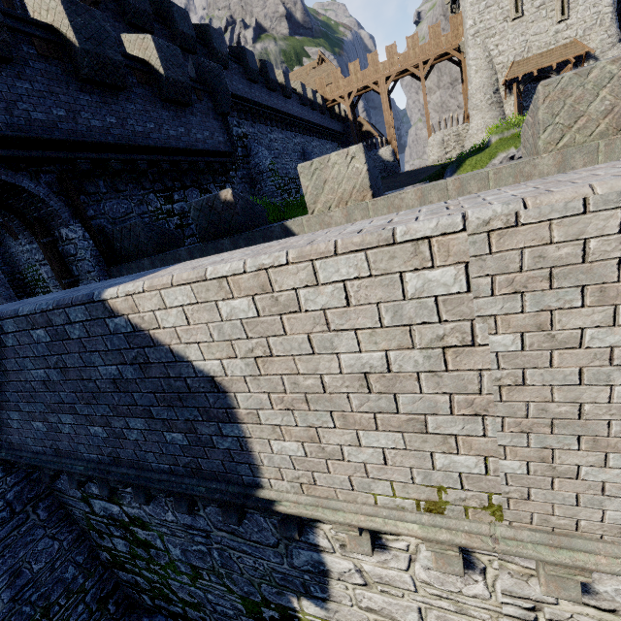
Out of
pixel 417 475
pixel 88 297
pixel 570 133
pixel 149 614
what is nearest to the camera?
pixel 417 475

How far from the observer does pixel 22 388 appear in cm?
460

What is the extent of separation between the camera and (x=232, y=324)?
2664 mm

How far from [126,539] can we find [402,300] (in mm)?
8560

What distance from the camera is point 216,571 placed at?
598 centimetres

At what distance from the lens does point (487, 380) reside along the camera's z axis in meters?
2.07

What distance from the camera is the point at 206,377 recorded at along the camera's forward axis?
306 centimetres

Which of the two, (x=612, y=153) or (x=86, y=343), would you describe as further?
(x=612, y=153)

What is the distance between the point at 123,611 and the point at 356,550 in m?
9.12

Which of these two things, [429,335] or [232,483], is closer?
[429,335]

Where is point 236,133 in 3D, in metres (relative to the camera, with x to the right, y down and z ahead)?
(-4.96, -11.83, 20.75)

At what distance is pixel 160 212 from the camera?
1109cm

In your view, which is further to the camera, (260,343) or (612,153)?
(612,153)

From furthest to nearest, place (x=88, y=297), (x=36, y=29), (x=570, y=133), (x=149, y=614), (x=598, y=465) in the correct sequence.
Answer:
(x=149, y=614)
(x=36, y=29)
(x=570, y=133)
(x=88, y=297)
(x=598, y=465)

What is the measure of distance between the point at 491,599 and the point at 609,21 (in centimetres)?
3915

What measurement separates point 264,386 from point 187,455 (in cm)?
175

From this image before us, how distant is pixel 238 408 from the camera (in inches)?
121

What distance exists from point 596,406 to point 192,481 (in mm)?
4054

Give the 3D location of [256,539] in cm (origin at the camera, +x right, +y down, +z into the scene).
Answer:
(-86, 365, 495)

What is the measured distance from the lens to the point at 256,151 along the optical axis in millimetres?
21734

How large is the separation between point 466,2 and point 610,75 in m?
33.4

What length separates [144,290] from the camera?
288 centimetres

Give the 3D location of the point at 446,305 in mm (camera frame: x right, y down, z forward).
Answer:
(864, -34, 1969)
